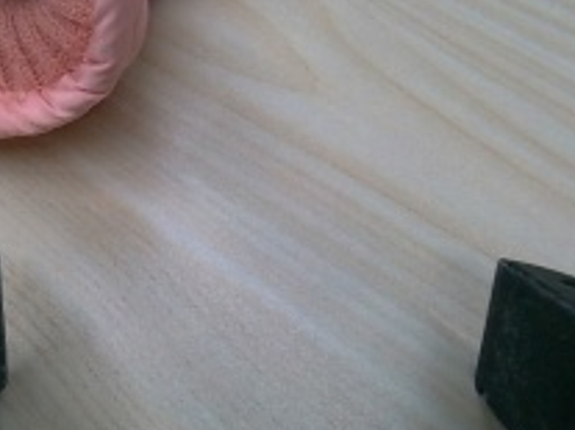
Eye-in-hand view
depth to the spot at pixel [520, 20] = 16cm
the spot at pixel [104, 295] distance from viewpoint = 11cm
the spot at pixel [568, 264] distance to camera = 13cm
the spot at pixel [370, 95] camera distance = 14cm
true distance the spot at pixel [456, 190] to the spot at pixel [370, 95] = 3cm
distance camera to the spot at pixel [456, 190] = 13cm
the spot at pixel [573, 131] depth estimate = 14cm
